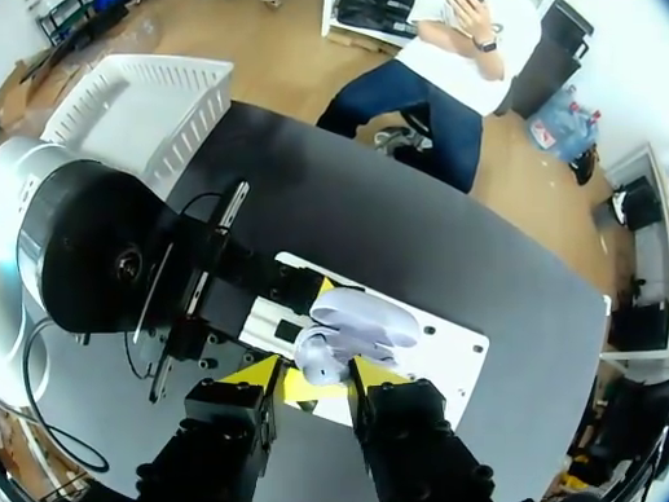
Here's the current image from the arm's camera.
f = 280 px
Work out how far the point at x=281, y=49 is from the camera's viewpoint.
A. 770mm
B. 1391mm
B
Which sits in front relative to the camera, the point at x=518, y=206 or the point at x=466, y=298?
A. the point at x=466, y=298
B. the point at x=518, y=206
A
the depth at the point at x=378, y=252?
A. 64mm
B. 332mm
C. 192mm
D. 110mm
B
Is the point at x=550, y=309 more remote from the camera than the point at x=92, y=283?
A. Yes
B. No
A
Report the depth value at the point at x=188, y=348.
A. 248mm
B. 118mm
C. 1097mm
D. 521mm
B
